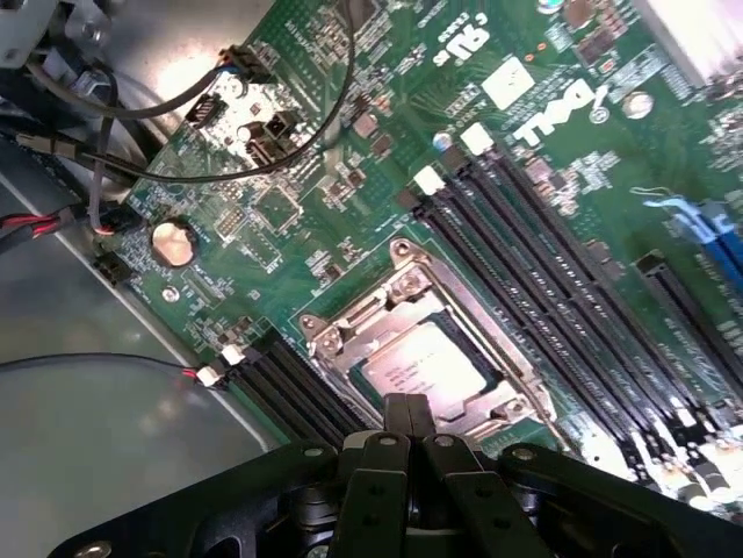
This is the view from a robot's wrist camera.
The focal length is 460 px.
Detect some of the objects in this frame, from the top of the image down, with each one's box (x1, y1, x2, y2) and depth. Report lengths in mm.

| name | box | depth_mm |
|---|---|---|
| green motherboard | [107, 0, 743, 444] | 161 |
| silver heat sink | [632, 0, 743, 87] | 130 |
| black cable | [26, 62, 222, 120] | 122 |
| black cable | [88, 66, 118, 234] | 176 |
| black RAM slot | [481, 150, 702, 409] | 166 |
| black RAM slot | [447, 195, 652, 430] | 175 |
| black RAM slot | [413, 199, 629, 443] | 187 |
| black RAM slot | [637, 253, 743, 399] | 158 |
| black RAM slot | [230, 331, 368, 448] | 221 |
| black cable | [0, 352, 194, 373] | 194 |

